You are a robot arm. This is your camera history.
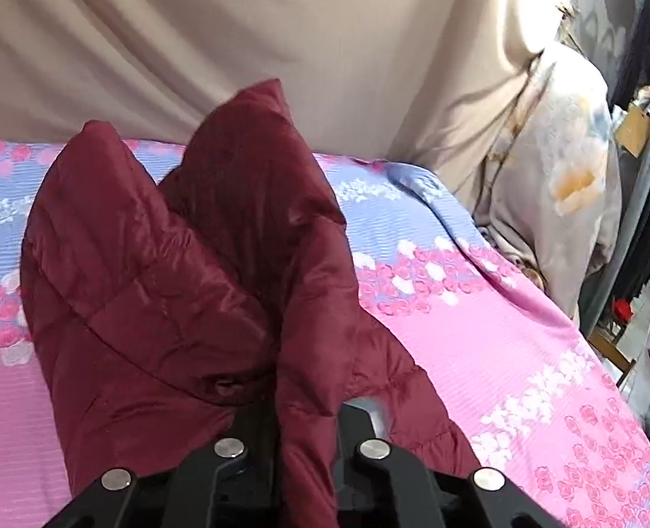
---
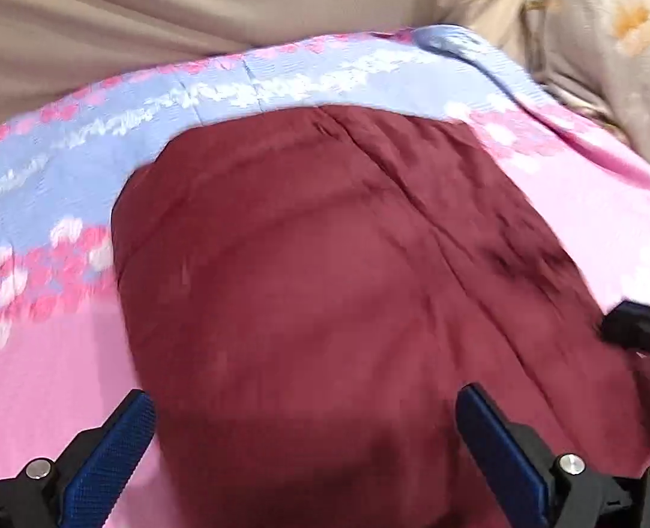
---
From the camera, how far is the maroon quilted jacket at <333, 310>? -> 14.9 centimetres
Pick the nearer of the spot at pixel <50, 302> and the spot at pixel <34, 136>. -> the spot at pixel <50, 302>
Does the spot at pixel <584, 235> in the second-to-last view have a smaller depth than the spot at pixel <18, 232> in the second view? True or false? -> false
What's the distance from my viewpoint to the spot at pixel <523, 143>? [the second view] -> 42.7 centimetres
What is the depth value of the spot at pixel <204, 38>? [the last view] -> 46.5 centimetres
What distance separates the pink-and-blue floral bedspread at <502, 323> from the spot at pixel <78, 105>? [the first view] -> 77.3 centimetres
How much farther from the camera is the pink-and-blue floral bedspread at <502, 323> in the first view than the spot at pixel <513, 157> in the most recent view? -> 16.5 centimetres
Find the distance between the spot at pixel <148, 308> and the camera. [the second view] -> 16.8 centimetres
